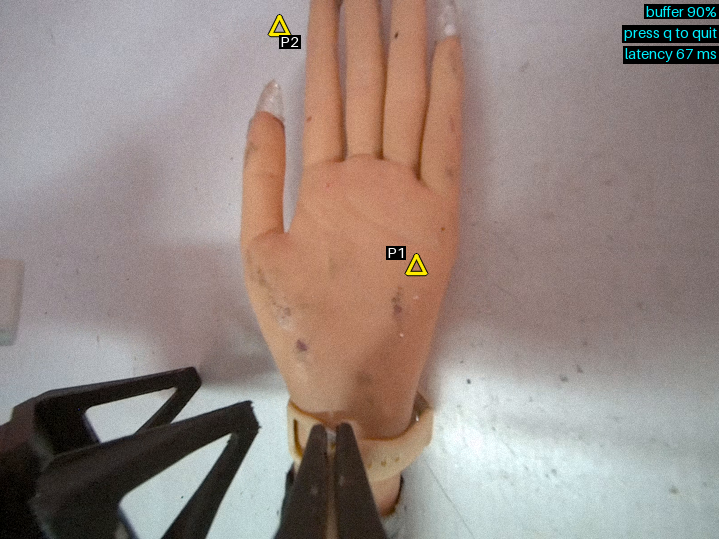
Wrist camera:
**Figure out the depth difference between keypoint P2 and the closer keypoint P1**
Around 4.8 centimetres

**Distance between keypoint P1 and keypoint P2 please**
Around 14.3 centimetres

